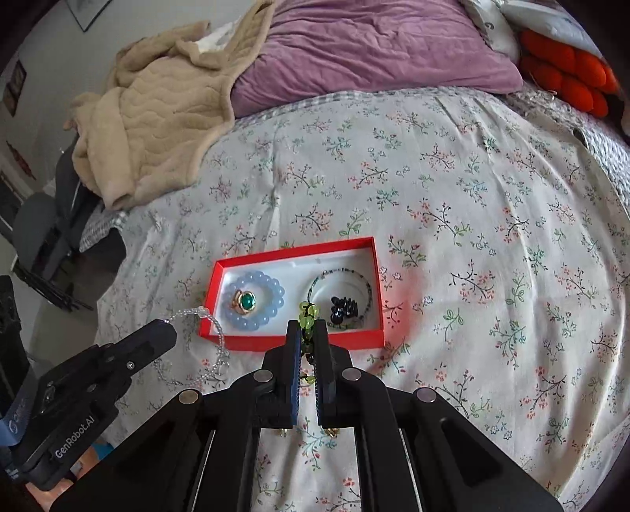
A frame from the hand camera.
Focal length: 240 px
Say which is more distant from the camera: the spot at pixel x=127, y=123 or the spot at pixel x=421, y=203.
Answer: Ranking the spot at pixel x=127, y=123 and the spot at pixel x=421, y=203 by depth, the farther comes out as the spot at pixel x=127, y=123.
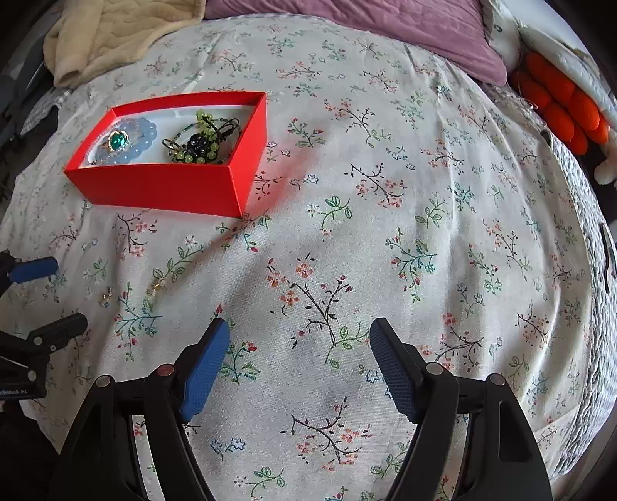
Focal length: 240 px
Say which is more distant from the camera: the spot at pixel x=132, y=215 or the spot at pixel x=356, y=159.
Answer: Ranking the spot at pixel x=132, y=215 and the spot at pixel x=356, y=159 by depth, the farther comes out as the spot at pixel x=356, y=159.
